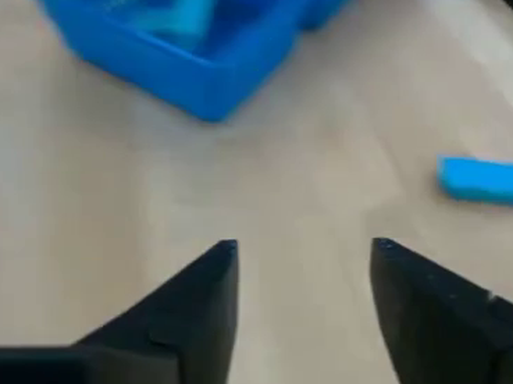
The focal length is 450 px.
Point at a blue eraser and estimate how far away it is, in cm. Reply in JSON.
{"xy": [476, 181], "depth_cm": 23.3}
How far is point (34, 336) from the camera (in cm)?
19.3
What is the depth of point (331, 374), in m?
0.185
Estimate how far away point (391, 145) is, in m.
0.263
